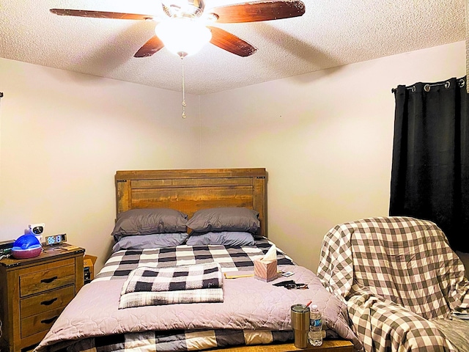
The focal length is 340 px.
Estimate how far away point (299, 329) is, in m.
1.660
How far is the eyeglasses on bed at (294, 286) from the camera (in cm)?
203.5
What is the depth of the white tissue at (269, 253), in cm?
221.9
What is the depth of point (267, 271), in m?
2.152
